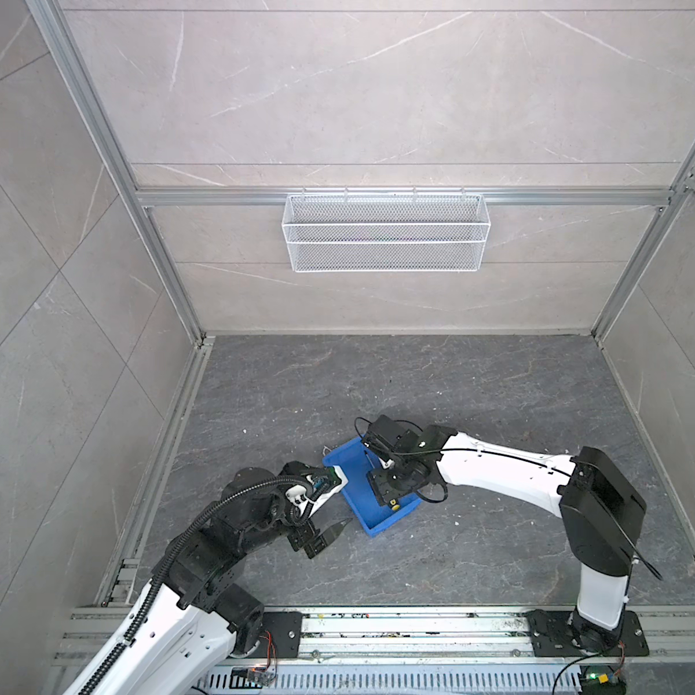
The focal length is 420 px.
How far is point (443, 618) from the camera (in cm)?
78.1
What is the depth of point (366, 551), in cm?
84.6
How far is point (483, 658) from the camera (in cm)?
73.2
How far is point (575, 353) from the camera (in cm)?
119.7
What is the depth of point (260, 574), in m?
0.821
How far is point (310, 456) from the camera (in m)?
0.986
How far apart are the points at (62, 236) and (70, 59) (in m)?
0.305
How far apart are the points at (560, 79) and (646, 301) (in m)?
0.585
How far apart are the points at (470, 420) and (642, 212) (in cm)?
63.2
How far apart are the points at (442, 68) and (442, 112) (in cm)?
7.3
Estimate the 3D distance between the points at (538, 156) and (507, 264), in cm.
27.4
